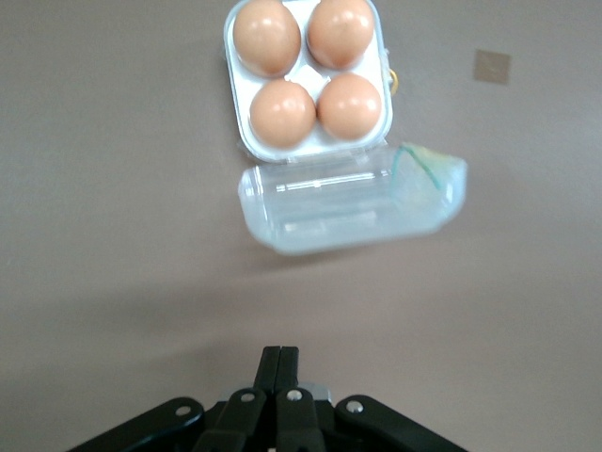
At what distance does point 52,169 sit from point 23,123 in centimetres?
3.6

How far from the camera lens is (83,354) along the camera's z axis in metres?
0.269

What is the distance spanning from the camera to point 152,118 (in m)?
0.259

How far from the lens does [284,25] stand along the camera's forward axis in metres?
0.209

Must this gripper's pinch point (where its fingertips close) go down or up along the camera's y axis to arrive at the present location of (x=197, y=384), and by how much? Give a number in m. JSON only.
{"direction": "down", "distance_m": 0.057}

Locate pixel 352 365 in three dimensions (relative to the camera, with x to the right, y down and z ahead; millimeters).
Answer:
(39, 109, 292)

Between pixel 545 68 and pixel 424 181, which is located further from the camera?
pixel 545 68

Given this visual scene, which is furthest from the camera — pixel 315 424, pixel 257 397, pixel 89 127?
pixel 89 127

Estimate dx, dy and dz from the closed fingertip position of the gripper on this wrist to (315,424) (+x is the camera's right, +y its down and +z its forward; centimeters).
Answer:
(1.3, -1.0, -6.7)

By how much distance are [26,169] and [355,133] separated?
22.9cm

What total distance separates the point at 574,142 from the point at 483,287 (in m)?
0.138

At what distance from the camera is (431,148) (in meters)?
0.281

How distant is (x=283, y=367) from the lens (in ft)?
0.461

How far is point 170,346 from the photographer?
27.5cm

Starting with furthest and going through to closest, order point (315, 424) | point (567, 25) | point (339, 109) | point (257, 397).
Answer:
point (567, 25) > point (339, 109) > point (257, 397) > point (315, 424)

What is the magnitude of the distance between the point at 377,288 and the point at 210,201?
145 mm

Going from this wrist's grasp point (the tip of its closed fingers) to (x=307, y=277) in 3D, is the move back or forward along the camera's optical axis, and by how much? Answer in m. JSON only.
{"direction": "forward", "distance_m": 0.117}

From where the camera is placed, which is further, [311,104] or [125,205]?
[125,205]

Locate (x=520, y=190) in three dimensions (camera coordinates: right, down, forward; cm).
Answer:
(17.5, -3.2, 29.2)

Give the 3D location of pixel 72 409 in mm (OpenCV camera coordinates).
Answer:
(-174, 135, 272)

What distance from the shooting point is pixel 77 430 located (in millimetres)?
274

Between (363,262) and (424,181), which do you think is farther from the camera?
(363,262)

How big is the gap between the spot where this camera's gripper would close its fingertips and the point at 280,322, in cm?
11.9

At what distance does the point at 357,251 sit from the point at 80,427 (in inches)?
9.81

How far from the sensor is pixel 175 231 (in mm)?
268

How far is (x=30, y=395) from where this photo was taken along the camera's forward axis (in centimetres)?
26.8

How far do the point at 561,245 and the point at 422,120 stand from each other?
158mm
